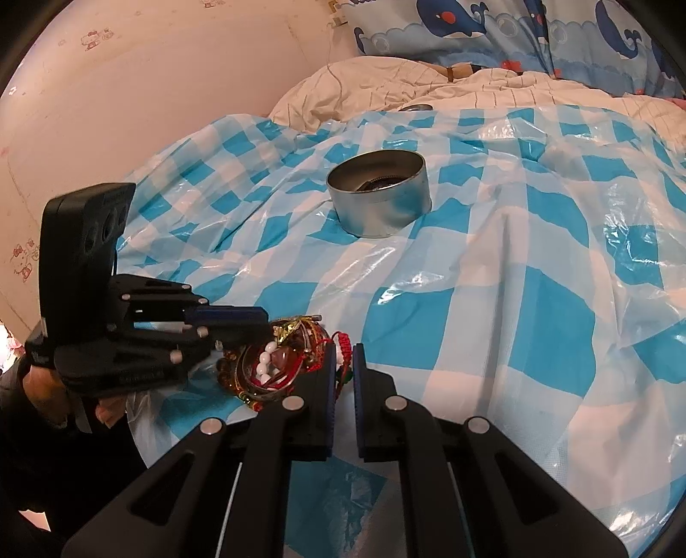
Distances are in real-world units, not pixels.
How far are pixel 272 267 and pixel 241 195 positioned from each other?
11.52 inches

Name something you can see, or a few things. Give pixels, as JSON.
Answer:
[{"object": "red cord bracelet", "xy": [340, 343]}]

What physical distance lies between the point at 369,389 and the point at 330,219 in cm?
22.8

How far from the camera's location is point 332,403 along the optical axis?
3.25 inches

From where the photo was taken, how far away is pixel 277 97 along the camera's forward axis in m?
0.864

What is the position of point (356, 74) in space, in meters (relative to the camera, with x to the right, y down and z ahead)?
(0.043, -0.786, 0.734)

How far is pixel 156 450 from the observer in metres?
0.133

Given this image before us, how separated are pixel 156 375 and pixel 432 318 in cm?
15.1

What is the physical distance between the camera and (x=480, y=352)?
114mm

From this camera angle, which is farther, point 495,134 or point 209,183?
point 209,183

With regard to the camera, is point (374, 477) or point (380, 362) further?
point (380, 362)

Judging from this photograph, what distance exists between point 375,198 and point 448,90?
702 millimetres

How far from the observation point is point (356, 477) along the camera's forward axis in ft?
0.317

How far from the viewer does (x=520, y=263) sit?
114 millimetres

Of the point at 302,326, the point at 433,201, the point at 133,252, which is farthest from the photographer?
the point at 133,252

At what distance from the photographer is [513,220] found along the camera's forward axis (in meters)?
0.137

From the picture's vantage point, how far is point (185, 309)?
0.161 meters

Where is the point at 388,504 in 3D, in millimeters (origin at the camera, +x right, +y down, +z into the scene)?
(18, 88, 80)
